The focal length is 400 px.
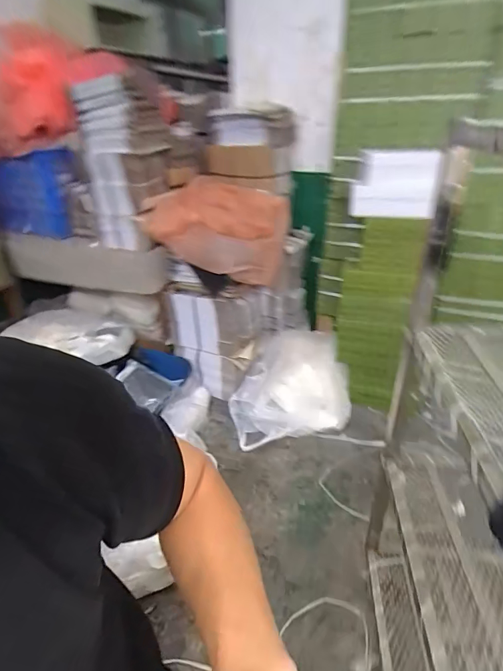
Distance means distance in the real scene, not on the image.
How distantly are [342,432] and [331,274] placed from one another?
0.808 metres

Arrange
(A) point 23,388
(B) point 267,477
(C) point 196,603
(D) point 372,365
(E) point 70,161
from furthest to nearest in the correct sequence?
(E) point 70,161 → (D) point 372,365 → (B) point 267,477 → (C) point 196,603 → (A) point 23,388

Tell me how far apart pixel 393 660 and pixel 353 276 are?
1.328 m

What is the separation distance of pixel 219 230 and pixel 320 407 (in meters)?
0.917

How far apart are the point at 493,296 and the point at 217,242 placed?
1.332m

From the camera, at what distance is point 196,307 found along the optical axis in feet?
6.176

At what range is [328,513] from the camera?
141.5cm

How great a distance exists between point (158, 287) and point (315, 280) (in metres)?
0.835

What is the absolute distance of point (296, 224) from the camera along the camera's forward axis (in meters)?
2.067

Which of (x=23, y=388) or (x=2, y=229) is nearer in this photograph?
(x=23, y=388)

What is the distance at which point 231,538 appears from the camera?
359 mm

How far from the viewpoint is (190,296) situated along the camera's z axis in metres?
1.874

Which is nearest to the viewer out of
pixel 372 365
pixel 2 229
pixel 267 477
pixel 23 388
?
pixel 23 388

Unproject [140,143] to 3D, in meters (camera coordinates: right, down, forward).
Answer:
(-0.484, -0.838, 1.732)

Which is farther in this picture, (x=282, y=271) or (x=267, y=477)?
(x=282, y=271)

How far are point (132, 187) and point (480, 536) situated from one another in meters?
1.990

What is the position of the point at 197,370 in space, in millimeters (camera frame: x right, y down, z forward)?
(-272, 177, 2002)

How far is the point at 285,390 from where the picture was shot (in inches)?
73.71

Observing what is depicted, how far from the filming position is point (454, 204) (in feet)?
5.579

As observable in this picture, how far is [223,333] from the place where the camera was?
184.6cm

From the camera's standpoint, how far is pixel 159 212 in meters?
1.797

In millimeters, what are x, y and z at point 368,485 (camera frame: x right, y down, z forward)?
(459, 588, 1558)

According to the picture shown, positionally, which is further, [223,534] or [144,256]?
[144,256]
